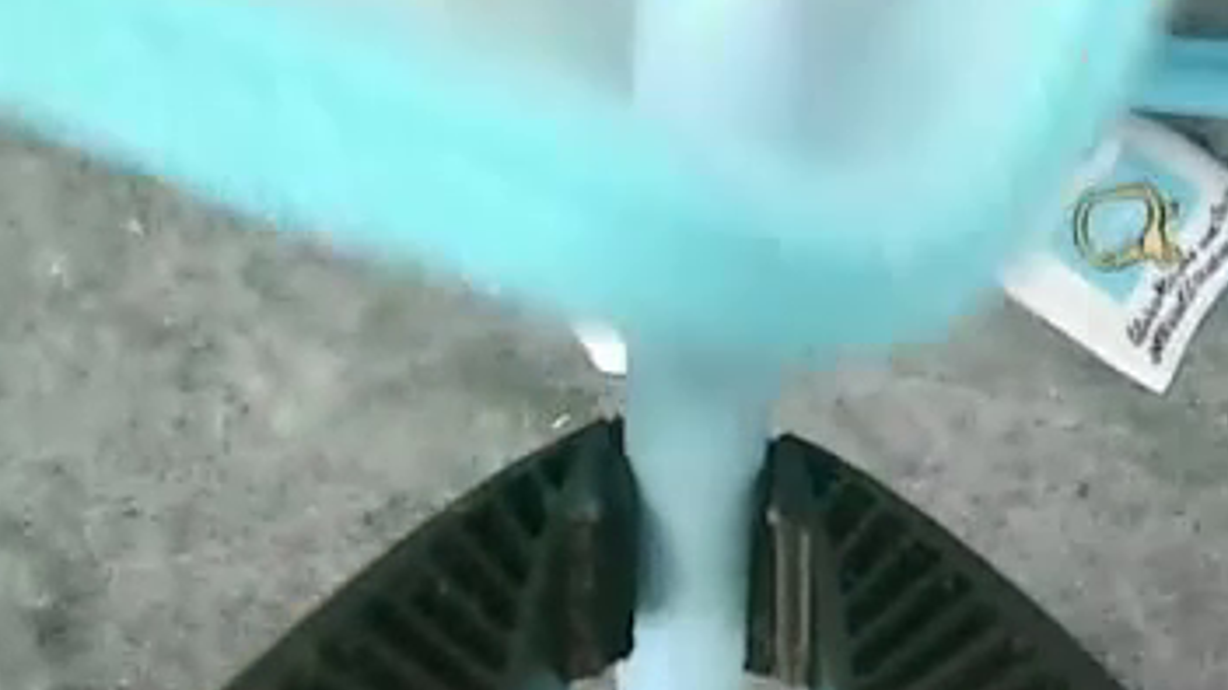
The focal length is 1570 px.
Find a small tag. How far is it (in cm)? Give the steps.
Location: (1156, 229)
Edges: (1081, 341), (1207, 156)
Apparent size = sqrt((1207 - 1081)**2 + (341 - 156)**2) = 224 px
True size ~ 3.0 cm
Distance from the camera = focal length * true size / apparent size = 1570 * 3.0 / 224 = 21.0 cm
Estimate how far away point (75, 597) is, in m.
0.239
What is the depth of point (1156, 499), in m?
0.225
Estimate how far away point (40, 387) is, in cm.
22.1
